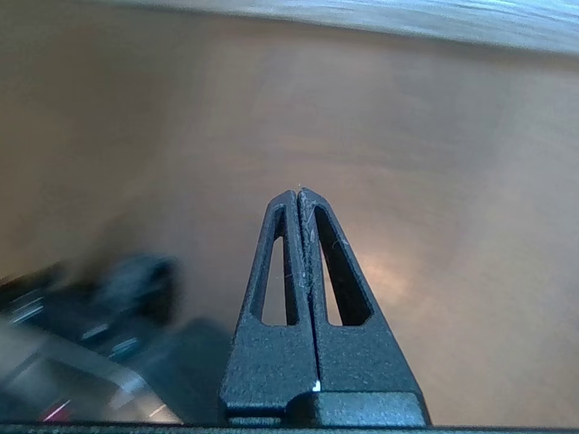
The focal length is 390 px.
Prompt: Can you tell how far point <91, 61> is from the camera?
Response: 54.1 cm.

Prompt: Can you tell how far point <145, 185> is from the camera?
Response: 58.5 cm.

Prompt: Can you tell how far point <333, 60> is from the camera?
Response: 44.2 cm.

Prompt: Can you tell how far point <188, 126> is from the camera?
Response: 52.8 cm.

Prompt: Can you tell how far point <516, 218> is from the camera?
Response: 43.6 cm.

